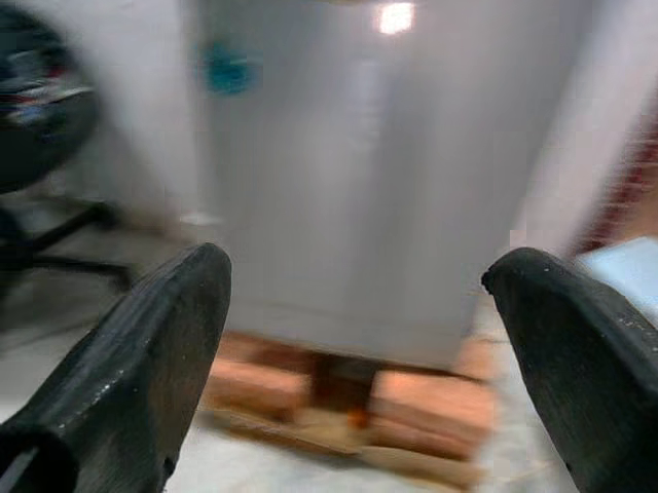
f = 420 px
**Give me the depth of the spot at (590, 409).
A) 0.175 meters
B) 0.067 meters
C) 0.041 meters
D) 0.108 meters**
B

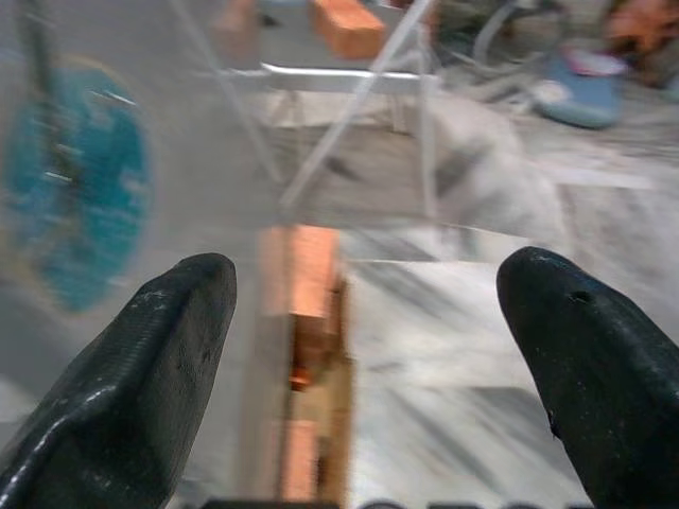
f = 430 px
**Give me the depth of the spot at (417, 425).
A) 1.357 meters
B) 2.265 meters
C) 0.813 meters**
C

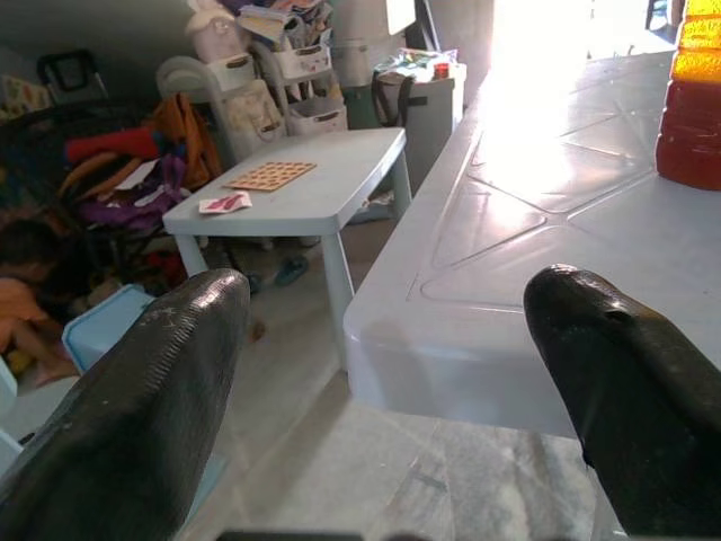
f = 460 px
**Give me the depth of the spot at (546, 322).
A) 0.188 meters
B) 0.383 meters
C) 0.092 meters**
C

